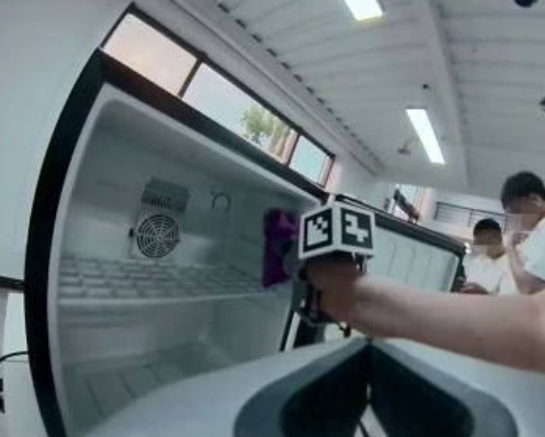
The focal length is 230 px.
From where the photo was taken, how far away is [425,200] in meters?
3.361

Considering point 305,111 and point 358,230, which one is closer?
point 358,230

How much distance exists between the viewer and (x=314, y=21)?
62.93 inches

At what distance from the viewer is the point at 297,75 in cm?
244.0

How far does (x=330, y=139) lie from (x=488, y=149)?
214.0 cm

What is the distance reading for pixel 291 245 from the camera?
357 millimetres

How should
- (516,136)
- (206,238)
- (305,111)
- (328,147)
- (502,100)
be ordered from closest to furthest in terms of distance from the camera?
(206,238) < (502,100) < (516,136) < (305,111) < (328,147)

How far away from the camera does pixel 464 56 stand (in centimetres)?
114.7

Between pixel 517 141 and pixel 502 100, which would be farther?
pixel 517 141

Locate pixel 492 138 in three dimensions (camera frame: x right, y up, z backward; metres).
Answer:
(2.263, 0.937, -1.723)

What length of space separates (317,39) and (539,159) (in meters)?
2.757

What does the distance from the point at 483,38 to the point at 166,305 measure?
2099 mm

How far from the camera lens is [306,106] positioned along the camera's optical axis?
2706mm

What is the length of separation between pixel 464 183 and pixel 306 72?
9.212 ft

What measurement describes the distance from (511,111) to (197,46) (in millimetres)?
2983

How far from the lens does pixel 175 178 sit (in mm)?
426

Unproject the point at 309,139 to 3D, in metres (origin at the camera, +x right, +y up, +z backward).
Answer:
(0.494, 1.142, -3.339)

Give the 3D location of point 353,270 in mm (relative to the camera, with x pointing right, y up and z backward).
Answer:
(94, -63, -266)

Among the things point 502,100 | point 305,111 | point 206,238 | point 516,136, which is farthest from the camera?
point 305,111

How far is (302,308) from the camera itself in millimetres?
308

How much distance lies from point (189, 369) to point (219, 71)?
103.69 inches

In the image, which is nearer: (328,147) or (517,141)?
(517,141)

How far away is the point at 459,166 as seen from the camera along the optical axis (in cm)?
248.8
